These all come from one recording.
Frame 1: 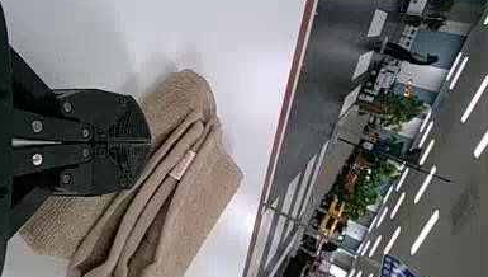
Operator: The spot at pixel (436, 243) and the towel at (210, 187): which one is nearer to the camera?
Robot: The towel at (210, 187).
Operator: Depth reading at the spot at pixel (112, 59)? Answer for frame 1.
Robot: 20 cm.
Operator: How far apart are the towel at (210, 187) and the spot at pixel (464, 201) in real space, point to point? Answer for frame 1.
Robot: 601 cm.
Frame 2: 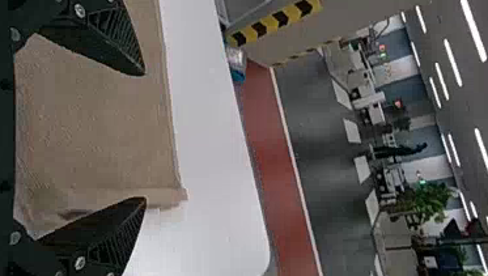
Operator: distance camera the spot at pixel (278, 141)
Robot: 307 cm.
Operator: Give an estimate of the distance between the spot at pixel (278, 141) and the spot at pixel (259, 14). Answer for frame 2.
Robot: 137 cm.
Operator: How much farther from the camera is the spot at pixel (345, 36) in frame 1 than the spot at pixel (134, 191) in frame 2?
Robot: 401 cm.
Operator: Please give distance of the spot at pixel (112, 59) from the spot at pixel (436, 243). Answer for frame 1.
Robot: 647 cm.
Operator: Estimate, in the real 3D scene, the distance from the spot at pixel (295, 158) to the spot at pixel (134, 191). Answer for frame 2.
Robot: 308 cm.
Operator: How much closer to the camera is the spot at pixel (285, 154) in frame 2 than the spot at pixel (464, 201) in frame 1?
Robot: 164 cm.
